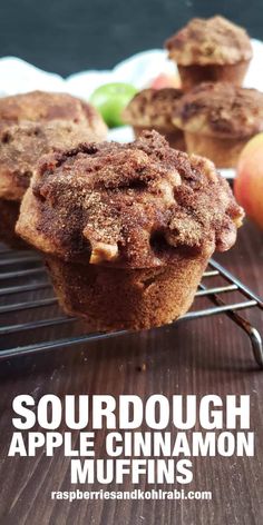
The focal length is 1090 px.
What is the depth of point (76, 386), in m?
0.427
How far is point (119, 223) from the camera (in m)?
0.398
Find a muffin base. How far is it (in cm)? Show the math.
Pixel: (126, 293)
Edge pixels: (57, 294), (195, 290)
Apparent span = √((195 - 57)² + (294 - 290)²) = 138 px
Physical span ≈ 5.4 cm
Distance = focal length · physical span / apparent span = 1090 · 5.4 / 138 = 42.7 cm
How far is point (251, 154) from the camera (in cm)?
56.3
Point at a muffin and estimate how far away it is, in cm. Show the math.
Pixel: (128, 229)
Edge pixels: (19, 234), (240, 223)
Apparent span = √((240 - 19)² + (234 - 223)²) = 221 px
Physical span ≈ 8.4 cm
Distance = focal length · physical span / apparent span = 1090 · 8.4 / 221 = 41.4 cm
